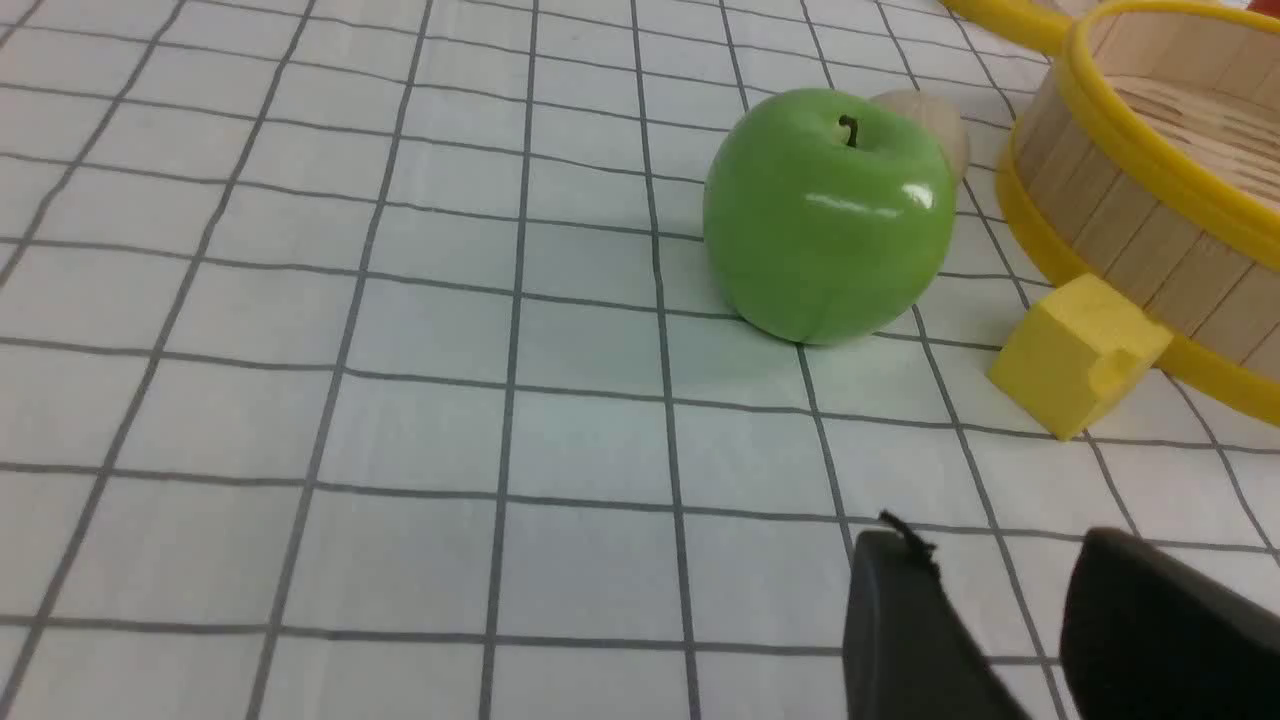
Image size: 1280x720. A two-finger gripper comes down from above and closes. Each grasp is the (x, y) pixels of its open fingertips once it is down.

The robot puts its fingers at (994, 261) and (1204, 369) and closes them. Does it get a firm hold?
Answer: No

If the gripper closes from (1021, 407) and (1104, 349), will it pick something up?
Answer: Yes

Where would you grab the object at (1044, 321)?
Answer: [[990, 301], [1129, 463]]

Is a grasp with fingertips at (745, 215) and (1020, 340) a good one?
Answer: No

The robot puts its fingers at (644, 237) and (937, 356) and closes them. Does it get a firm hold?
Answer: No

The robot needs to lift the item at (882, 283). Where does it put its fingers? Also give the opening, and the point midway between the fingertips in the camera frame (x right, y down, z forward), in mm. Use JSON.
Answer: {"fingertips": [[693, 169], [958, 275]], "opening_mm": 90, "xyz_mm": [57, -48, 287]}

